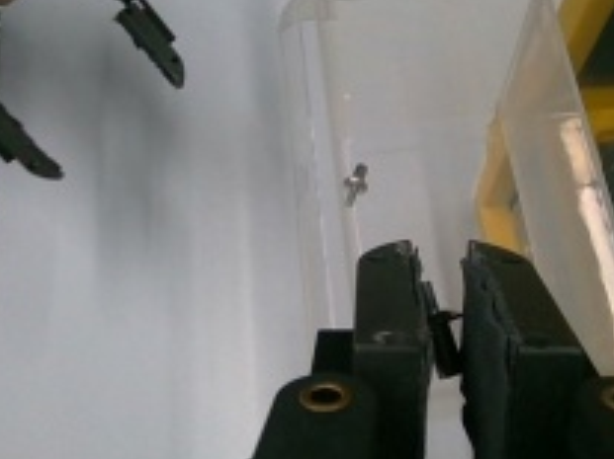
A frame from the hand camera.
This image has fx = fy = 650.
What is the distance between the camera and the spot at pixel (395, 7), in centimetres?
approx. 19.1 centimetres
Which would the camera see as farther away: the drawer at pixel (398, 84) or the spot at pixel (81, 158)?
the spot at pixel (81, 158)
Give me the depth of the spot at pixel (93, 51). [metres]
approx. 0.435 metres
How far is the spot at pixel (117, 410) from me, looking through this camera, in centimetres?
approx. 34.2 centimetres
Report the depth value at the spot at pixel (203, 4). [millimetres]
approx. 446 millimetres
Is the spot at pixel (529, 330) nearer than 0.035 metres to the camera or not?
no
